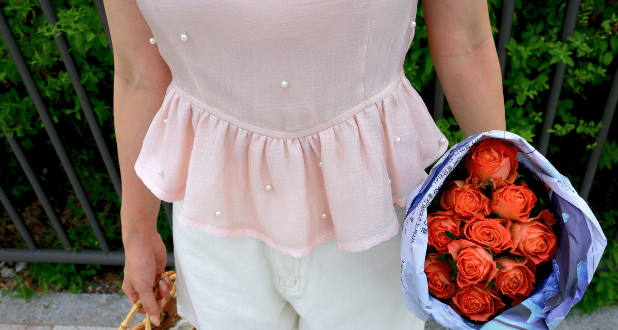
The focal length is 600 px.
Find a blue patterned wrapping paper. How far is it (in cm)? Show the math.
Pixel: (564, 261)
Endpoints: (401, 242), (603, 249)
Size in pixels = √((603 - 401)² + (249 - 242)²) = 202 px
Actual size ≈ 23.4 cm
Distance = focal length × actual size / size in pixels = 600 × 23.4 / 202 = 69.5 cm
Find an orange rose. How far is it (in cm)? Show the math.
Pixel: (476, 302)
Endpoints: (453, 298), (504, 306)
Size in pixels = √((504 - 453)² + (306 - 298)²) = 52 px
Actual size ≈ 6.1 cm
Distance = focal length × actual size / size in pixels = 600 × 6.1 / 52 = 70.4 cm
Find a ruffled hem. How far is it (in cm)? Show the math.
Pixel: (293, 171)
Endpoints: (137, 174), (444, 151)
Size in pixels = √((444 - 137)² + (174 - 151)²) = 308 px
Actual size ≈ 41.1 cm
Distance = focal length × actual size / size in pixels = 600 × 41.1 / 308 = 80.1 cm
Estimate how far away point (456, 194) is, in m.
0.72
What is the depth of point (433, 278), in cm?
71.0
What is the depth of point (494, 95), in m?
0.83
